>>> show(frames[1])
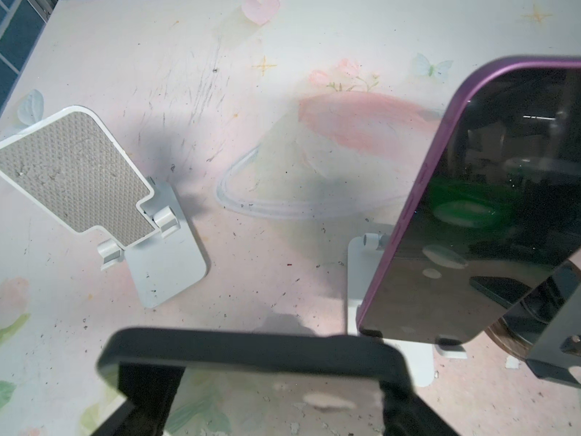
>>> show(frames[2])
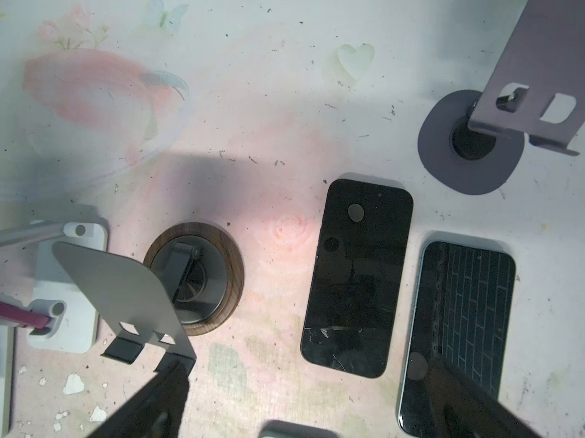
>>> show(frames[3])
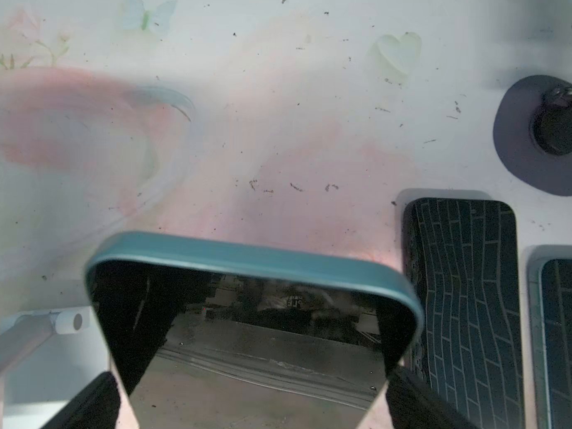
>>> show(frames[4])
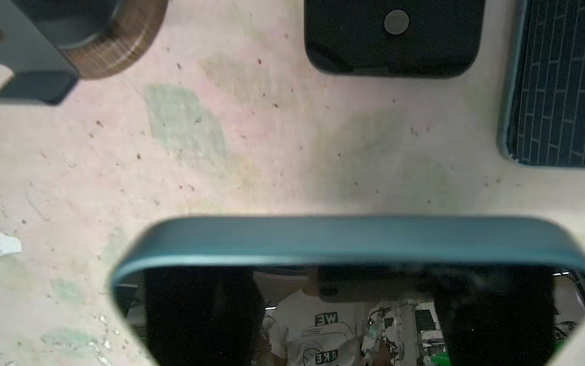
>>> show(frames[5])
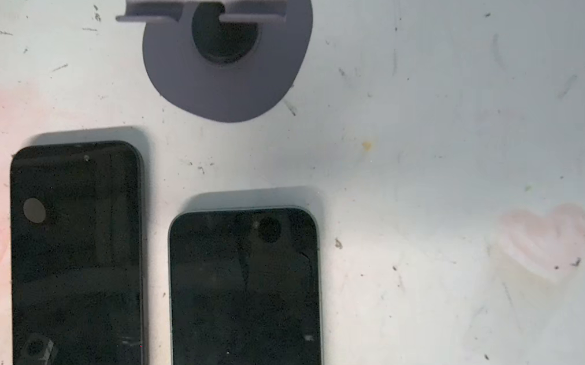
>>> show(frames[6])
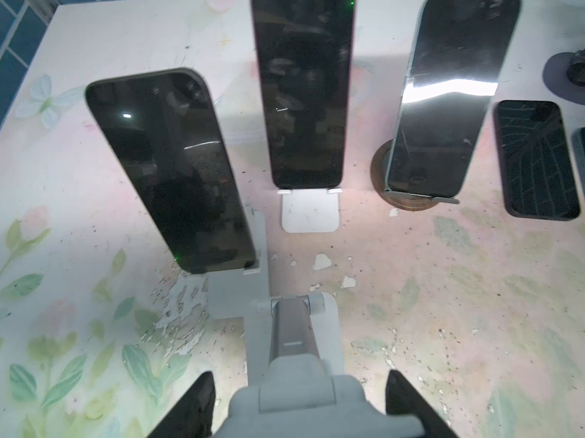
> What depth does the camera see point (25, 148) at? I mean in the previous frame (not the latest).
18.0 centimetres
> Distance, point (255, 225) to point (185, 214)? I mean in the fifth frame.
3.5 centimetres
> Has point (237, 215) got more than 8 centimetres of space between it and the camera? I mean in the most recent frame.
yes
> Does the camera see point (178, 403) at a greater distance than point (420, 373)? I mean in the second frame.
no
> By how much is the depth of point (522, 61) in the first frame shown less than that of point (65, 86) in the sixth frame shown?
33.4 centimetres
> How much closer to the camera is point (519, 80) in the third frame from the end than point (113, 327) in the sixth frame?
16.2 centimetres
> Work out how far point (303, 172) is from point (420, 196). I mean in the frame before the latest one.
5.4 centimetres
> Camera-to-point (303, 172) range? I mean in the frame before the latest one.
20.1 centimetres
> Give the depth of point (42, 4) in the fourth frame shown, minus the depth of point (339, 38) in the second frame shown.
-9.9 centimetres
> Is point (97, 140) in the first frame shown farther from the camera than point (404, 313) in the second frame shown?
no
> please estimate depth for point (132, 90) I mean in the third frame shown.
19.9 centimetres
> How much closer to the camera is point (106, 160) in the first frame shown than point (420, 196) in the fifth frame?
5.0 centimetres
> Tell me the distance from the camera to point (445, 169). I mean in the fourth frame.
12.5 centimetres
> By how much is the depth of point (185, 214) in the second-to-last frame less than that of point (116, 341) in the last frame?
7.6 centimetres
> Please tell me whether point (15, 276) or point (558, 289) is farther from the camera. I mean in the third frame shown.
point (558, 289)
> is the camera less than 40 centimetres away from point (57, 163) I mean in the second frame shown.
yes
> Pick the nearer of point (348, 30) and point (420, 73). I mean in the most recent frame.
point (348, 30)
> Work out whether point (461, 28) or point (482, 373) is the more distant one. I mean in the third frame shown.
point (461, 28)
